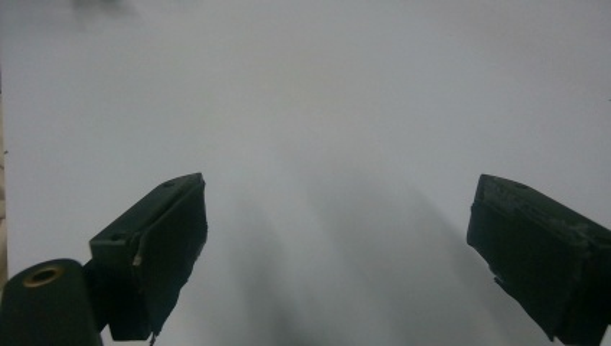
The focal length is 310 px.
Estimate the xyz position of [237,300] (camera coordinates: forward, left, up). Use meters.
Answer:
(0.133, 0.029, -0.054)

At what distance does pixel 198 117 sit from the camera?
0.653 feet

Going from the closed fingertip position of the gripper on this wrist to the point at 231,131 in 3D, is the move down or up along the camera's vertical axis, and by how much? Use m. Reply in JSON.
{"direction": "up", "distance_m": 0.031}

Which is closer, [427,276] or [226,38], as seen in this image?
[427,276]

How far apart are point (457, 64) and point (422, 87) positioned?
1.63 inches

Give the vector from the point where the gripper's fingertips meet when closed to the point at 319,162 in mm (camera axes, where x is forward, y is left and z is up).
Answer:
(64, 1, 12)

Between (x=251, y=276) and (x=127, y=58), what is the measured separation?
0.656 feet

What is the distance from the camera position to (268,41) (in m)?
0.250

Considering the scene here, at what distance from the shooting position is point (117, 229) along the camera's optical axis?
0.213 feet

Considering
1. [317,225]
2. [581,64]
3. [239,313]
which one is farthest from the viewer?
[581,64]

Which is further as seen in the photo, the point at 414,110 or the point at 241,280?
the point at 414,110

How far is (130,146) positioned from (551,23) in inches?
13.43

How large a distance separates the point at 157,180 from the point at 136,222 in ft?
0.369

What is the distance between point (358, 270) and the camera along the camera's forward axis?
0.140m

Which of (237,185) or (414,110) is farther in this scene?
(414,110)

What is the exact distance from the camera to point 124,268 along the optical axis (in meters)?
0.061

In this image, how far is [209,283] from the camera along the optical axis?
0.450 feet

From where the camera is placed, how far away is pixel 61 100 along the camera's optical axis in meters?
0.211

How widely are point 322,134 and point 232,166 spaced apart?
5.6cm

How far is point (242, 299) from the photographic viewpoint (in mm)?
133

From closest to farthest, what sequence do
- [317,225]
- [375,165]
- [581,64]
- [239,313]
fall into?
[239,313], [317,225], [375,165], [581,64]

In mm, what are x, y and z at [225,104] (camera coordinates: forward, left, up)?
(206, 52, 45)

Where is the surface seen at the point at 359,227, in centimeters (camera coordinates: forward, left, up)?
(15.3, -2.7, -2.7)

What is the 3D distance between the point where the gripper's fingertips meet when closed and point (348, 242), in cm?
4.6

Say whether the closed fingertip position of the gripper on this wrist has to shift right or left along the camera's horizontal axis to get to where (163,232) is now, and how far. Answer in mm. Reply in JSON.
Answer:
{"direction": "left", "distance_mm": 41}

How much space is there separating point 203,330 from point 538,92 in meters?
0.247

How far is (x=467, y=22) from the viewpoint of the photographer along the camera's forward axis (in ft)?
0.876
